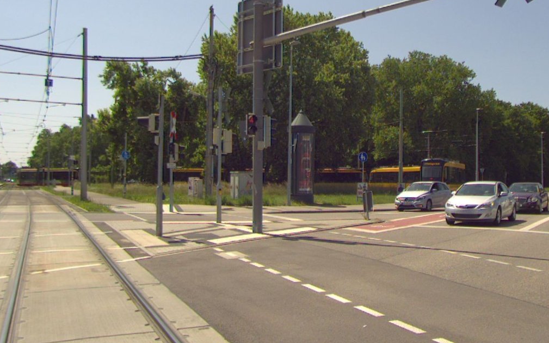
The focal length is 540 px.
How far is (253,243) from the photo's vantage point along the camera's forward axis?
471 inches

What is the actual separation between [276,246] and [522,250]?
5035 mm

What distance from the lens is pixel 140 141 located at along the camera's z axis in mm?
56703

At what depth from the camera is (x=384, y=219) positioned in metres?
19.2

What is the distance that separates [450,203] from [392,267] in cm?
1026

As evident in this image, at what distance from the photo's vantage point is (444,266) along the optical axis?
8.63m

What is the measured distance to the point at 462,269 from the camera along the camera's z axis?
8.53m

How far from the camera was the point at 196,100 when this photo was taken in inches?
2071

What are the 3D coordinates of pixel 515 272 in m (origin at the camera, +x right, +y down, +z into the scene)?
(3.78, 1.52, 8.25)

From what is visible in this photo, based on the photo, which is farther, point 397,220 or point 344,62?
point 344,62

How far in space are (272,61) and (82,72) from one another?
2155 centimetres

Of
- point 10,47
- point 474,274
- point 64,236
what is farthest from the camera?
point 10,47

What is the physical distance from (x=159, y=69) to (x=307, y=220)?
3843cm

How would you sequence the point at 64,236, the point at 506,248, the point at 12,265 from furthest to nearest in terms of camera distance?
the point at 64,236, the point at 506,248, the point at 12,265

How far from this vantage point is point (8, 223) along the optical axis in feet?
55.8

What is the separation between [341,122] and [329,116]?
913cm

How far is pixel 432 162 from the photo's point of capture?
49638 millimetres

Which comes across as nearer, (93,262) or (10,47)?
(93,262)

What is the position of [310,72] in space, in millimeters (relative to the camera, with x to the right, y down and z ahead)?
(3384, -8790, 49441)

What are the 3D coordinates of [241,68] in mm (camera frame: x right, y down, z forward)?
(-965, -2919, 15849)

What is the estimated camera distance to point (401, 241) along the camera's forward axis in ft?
39.9

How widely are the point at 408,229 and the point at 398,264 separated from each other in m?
6.41

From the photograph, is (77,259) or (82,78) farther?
(82,78)
